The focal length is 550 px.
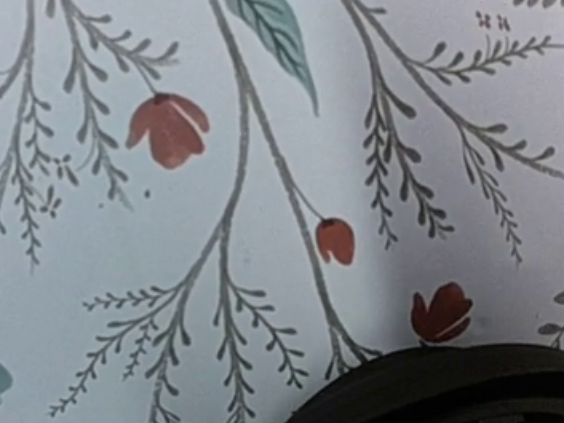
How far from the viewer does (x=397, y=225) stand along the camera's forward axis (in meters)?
0.090

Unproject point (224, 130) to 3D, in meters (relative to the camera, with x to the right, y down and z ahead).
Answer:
(-0.009, -0.013, 0.083)

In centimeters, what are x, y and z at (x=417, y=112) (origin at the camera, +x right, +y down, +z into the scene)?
(2.2, -1.6, 8.6)

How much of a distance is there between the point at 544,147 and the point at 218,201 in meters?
0.059

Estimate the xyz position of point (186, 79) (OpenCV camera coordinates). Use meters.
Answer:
(-0.014, -0.020, 0.080)

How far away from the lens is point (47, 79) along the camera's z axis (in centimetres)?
7.7

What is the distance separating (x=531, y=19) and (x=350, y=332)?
6.4 cm

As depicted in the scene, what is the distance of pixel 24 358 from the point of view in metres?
0.085

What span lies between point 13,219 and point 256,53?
47mm

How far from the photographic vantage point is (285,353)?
9.2 cm

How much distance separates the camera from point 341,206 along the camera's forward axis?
3.46 inches

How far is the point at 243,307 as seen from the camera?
8.9 cm

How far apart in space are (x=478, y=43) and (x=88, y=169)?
6.7cm

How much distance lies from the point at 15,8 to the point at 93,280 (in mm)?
46

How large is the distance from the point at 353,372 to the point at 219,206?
0.125ft

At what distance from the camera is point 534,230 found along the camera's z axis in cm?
9.4

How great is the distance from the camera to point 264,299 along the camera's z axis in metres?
0.089

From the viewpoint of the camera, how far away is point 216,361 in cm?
9.0
